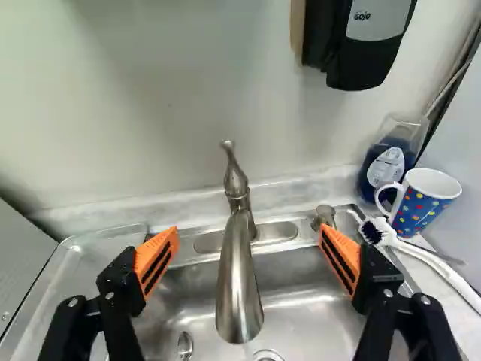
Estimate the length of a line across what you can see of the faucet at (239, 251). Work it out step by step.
Real size: about 24.4 cm
Edge pixels: (239, 166), (239, 344)
Size in the image = 344 - 166 = 178 px
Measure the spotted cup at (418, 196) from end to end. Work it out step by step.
Real size: about 9.9 cm
Edge pixels: (405, 176), (434, 218)
Size in the image = sqrt((434 - 405)^2 + (218 - 176)^2) = 51 px
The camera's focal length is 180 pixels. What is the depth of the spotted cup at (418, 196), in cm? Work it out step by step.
Depth = focal length * real size / size in the image = 180 * 9.9 / 51 = 34.9 cm
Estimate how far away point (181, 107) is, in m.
0.337
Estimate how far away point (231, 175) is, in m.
0.323
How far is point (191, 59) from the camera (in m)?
0.291
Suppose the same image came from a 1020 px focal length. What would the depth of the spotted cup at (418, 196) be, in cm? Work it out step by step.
Depth = focal length * real size / size in the image = 1020 * 9.9 / 51 = 198.0 cm
